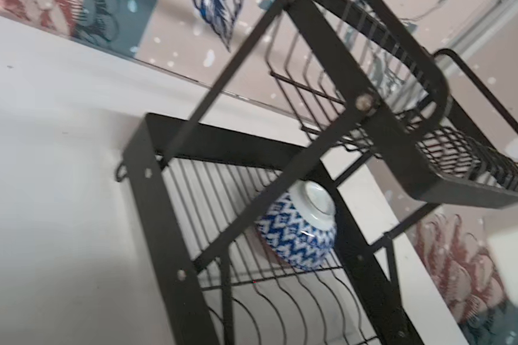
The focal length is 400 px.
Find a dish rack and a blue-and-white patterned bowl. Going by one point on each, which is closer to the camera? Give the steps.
Dish rack: at (348, 107), depth ~ 21.9 cm
Blue-and-white patterned bowl: at (297, 222), depth ~ 44.3 cm
Compare the depths: 21.9 < 44.3
Answer: dish rack
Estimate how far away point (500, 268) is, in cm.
14.6
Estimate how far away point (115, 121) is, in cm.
44.8
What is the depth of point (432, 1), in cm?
72.0
